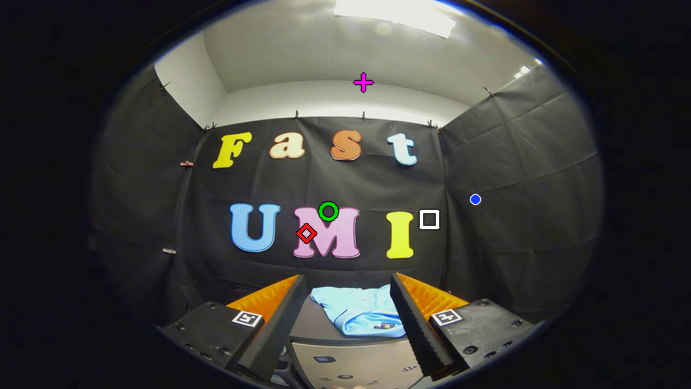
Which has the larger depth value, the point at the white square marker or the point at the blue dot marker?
The point at the white square marker
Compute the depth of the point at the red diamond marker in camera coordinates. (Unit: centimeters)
Around 90.5 centimetres
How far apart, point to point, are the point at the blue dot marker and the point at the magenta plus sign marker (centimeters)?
Around 216.8 centimetres
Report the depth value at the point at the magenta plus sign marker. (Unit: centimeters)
Around 186.2 centimetres
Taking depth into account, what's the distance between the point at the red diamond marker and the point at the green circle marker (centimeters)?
Around 18.0 centimetres
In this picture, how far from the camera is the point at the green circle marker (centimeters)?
Around 95.2 centimetres
